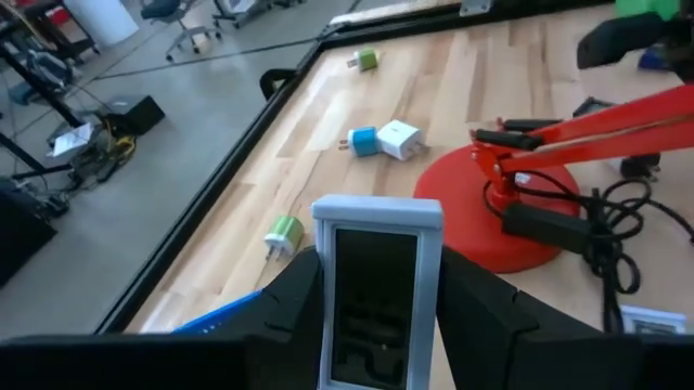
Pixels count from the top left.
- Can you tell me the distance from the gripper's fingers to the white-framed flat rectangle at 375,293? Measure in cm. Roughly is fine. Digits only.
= 2
